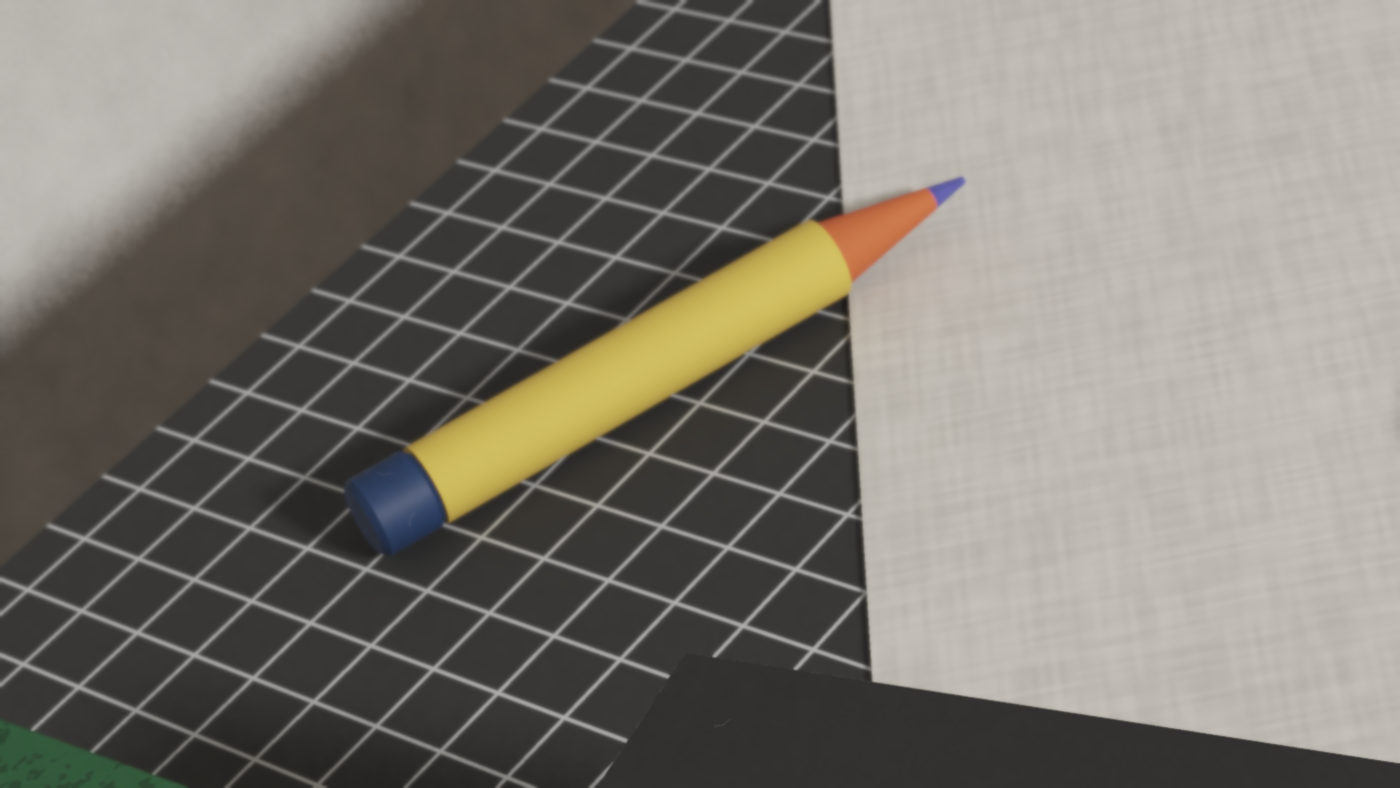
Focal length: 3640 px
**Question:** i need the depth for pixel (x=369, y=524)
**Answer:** 53.1 centimetres

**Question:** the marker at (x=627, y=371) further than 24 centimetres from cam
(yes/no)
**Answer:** yes

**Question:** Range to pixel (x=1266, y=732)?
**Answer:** 46.2 centimetres

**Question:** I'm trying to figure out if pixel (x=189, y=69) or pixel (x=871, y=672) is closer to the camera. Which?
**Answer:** pixel (x=871, y=672)

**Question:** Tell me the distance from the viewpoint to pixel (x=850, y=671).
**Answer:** 49.2 centimetres

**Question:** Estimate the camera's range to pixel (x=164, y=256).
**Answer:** 80.5 centimetres

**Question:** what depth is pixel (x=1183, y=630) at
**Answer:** 48.0 centimetres

